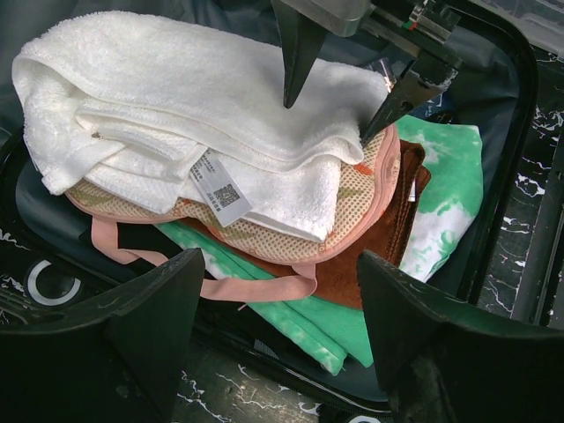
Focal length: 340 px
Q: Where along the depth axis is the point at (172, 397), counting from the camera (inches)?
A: Close to 4.4 in.
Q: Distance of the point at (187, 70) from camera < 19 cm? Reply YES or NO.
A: NO
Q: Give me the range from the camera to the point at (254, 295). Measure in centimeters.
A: Its depth is about 28.0 cm.
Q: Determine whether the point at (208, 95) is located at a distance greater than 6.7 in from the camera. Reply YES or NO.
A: YES
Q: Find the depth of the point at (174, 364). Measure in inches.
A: Roughly 4.5 in.
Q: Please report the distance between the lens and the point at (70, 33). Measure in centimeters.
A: 25.9 cm or so.
